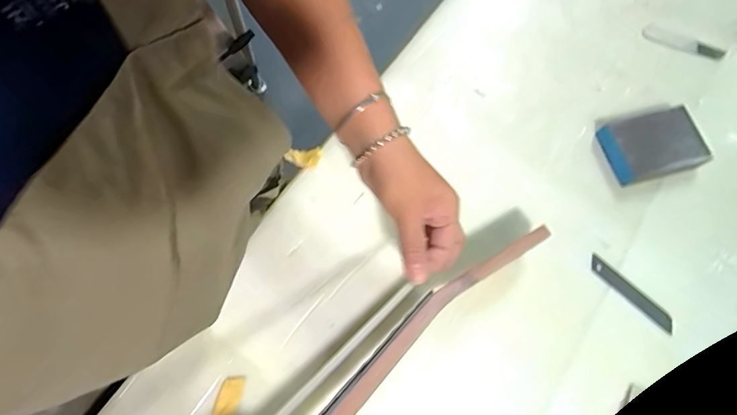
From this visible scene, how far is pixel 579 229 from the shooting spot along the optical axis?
44.8cm

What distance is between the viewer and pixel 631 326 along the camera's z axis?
41.7 centimetres

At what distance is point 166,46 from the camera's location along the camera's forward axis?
0.151 meters

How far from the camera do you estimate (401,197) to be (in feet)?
1.067

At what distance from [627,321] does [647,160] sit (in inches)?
6.80

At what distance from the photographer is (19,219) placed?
0.413 feet

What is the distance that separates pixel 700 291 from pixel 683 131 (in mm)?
169

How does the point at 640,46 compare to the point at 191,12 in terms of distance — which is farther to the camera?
the point at 640,46

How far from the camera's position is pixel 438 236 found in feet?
1.110

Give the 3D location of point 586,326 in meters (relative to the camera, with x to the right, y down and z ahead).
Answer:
(0.213, 0.116, 0.418)

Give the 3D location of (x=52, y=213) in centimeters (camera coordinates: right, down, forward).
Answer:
(-9.9, 0.2, 13.4)

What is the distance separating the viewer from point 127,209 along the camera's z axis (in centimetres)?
15.8

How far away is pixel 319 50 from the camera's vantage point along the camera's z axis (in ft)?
1.063

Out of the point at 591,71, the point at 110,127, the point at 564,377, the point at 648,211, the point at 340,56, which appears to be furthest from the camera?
the point at 591,71

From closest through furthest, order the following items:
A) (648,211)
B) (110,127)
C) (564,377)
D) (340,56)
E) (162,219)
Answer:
(110,127) → (162,219) → (340,56) → (564,377) → (648,211)

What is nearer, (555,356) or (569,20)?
(555,356)

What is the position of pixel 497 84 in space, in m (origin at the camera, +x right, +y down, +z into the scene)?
(0.154, -0.146, 0.508)

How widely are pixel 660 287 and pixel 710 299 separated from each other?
6.0cm

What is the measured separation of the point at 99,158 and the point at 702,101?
0.596 meters

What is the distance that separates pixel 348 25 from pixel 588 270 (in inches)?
13.05

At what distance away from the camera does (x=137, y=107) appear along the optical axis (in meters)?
0.148

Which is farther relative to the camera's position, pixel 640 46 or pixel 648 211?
pixel 640 46

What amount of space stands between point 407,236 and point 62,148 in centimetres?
23.6
